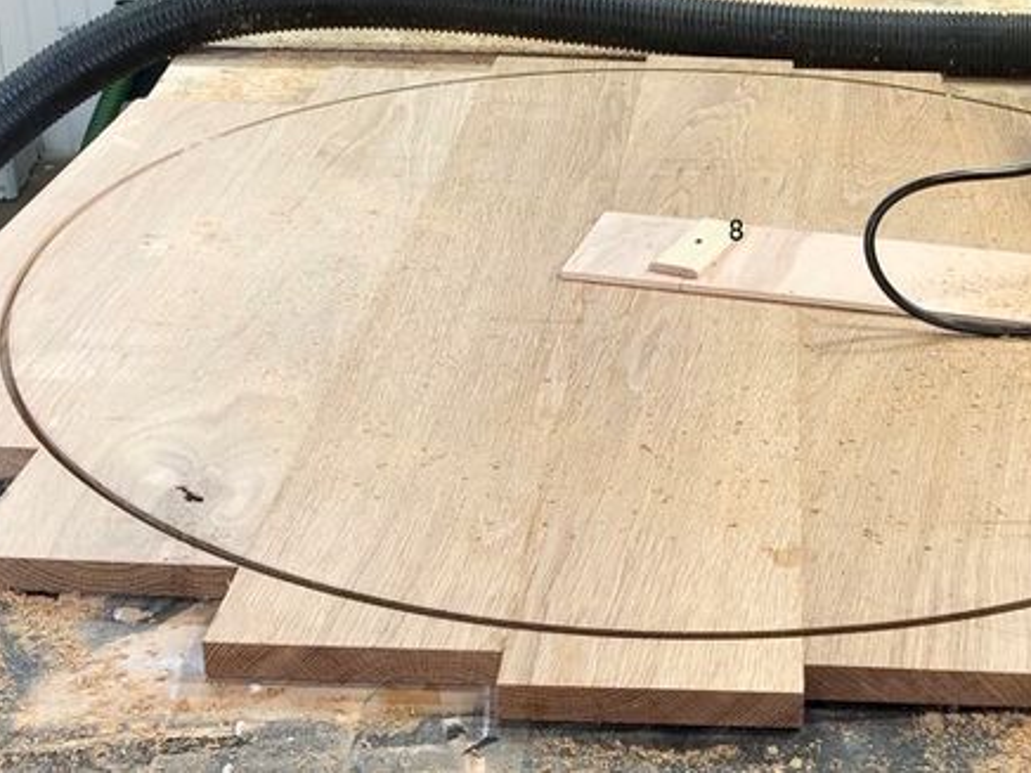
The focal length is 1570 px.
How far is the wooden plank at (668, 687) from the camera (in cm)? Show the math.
Edge pixels: (496, 678), (803, 686)
Actual size ≈ 16.5 cm
Size in the image = √((803 − 496)² + (686 − 678)²) = 307 px
Depth = focal length × actual size / size in the image = 1570 × 16.5 / 307 = 84.4 cm
